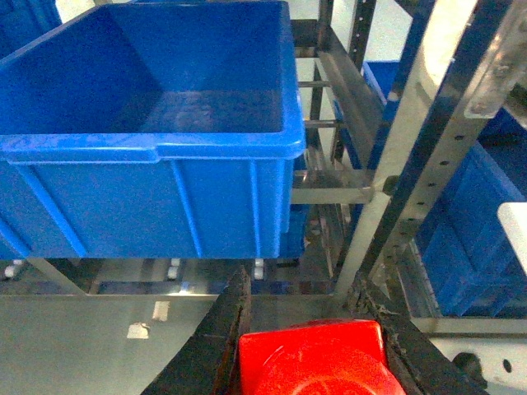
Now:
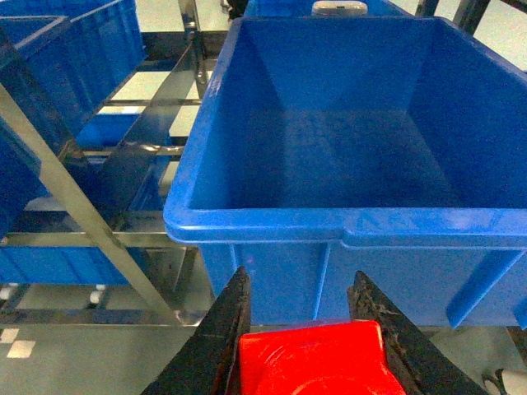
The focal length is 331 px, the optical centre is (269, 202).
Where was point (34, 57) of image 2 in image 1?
out of view
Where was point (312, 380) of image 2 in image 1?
on the gripper
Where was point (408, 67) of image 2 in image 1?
[263, 48]
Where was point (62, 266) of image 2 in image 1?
out of view
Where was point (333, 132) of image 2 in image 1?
[195, 108]
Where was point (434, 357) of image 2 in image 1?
on the gripper
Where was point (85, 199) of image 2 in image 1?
out of view
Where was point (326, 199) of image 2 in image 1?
hidden
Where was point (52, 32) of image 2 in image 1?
out of view
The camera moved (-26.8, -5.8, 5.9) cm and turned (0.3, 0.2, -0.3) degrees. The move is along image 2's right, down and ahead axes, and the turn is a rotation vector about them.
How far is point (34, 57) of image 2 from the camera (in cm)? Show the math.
In image 1: out of view, so can't triangulate
Depth by eye ≈ 47.7 cm
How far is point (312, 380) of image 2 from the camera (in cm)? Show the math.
In image 1: it moves with the camera, so can't triangulate
Depth by eye ≈ 6.2 cm
